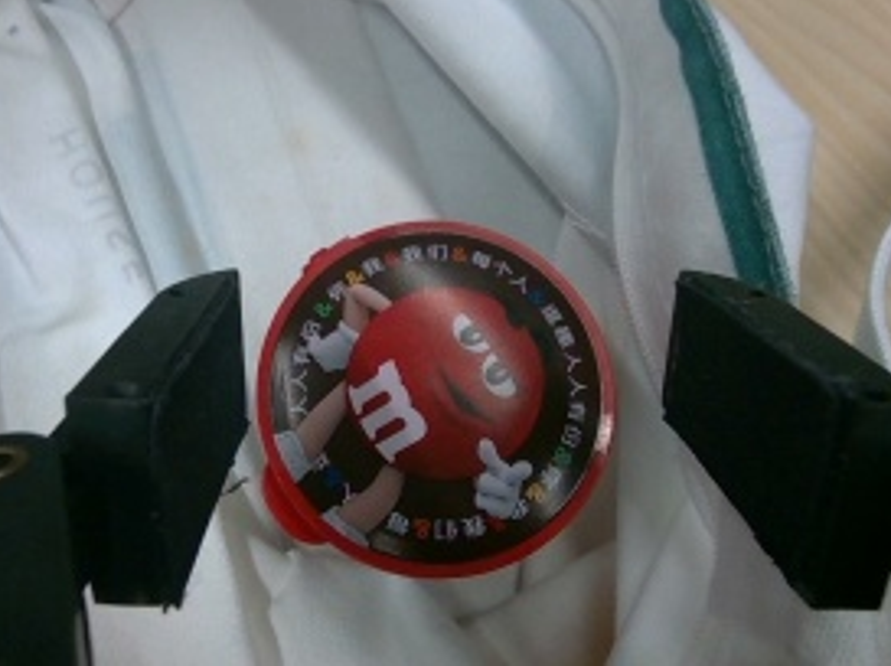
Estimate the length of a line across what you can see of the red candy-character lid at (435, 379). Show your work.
Physical span ≈ 6.3 cm
Edges: (435, 223), (435, 576)
Apparent span = 576 − 223 = 353 px
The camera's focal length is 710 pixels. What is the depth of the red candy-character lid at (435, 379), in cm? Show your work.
Depth = focal length × physical span ÷ apparent span = 710 × 6.3 ÷ 353 = 12.7 cm
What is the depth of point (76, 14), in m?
0.225
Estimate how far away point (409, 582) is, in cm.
16.8
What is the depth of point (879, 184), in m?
0.220
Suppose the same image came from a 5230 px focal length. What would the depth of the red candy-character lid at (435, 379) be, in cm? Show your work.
Depth = focal length × physical span ÷ apparent span = 5230 × 6.3 ÷ 353 = 93.3 cm
